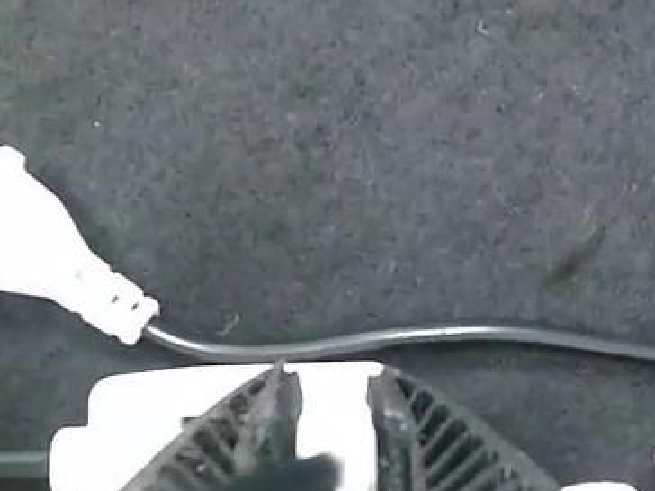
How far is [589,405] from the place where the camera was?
0.469ft

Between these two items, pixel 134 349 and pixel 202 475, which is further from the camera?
pixel 134 349

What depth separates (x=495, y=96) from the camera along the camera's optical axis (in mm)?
155

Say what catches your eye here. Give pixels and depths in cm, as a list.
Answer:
- loose plug (8, 238): 14.3 cm

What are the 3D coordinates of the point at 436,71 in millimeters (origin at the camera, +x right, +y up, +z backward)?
(21, 33, -157)

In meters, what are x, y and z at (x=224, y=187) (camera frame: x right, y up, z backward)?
(-0.019, 0.011, -0.155)

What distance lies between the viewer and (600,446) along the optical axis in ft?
0.464

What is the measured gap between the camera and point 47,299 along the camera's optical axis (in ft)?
0.503

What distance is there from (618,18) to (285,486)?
11.0cm

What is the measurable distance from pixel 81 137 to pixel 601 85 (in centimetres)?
9.9

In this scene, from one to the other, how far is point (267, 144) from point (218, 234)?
0.019 m

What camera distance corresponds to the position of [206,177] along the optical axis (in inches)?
6.14

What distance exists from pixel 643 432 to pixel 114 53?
0.121m

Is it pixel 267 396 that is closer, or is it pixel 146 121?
pixel 267 396

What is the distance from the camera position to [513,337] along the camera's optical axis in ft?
0.474

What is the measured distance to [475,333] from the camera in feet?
0.476

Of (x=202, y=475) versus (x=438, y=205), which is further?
(x=438, y=205)

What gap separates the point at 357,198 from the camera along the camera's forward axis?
0.153 metres
